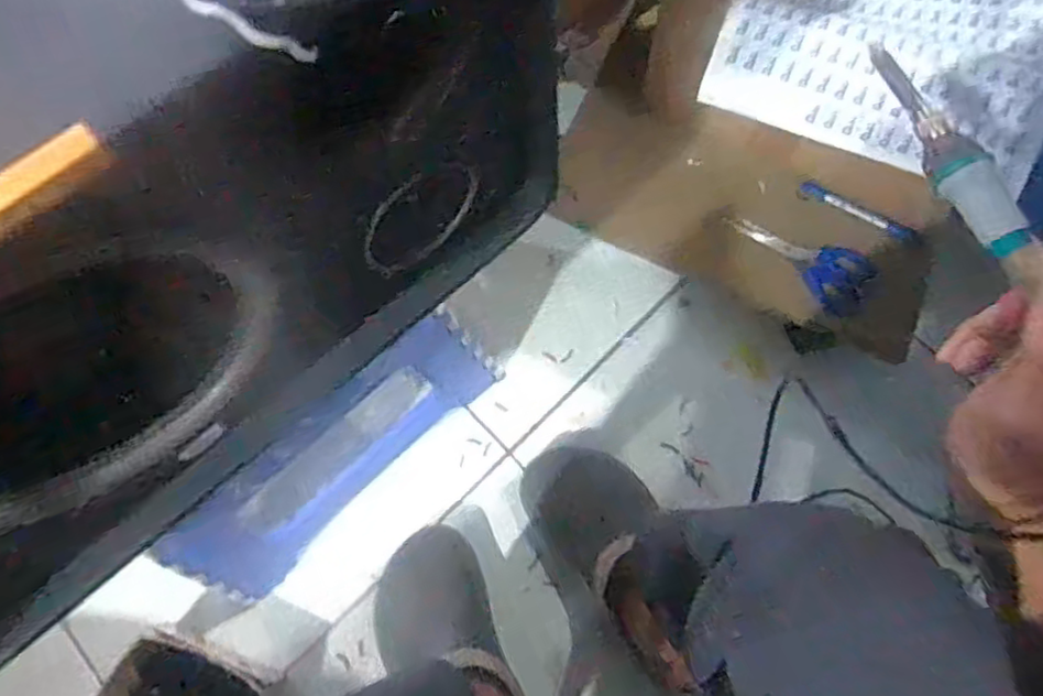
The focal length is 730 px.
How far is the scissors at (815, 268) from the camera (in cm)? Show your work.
Opposite edges: (728, 224), (875, 266)
True size parallel to the image plane: about 15.7 cm
Size in the image = sqrt((875 - 728)^2 + (266 - 224)^2) = 153 px
Depth = focal length * true size / size in the image = 730 * 15.7 / 153 = 74.9 cm
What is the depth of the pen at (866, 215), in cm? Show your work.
Opposite edges: (800, 185), (914, 239)
True size parallel to the image plane: about 13.0 cm
Size in the image = sqrt((914 - 800)^2 + (239 - 185)^2) = 126 px
Depth = focal length * true size / size in the image = 730 * 13.0 / 126 = 75.3 cm
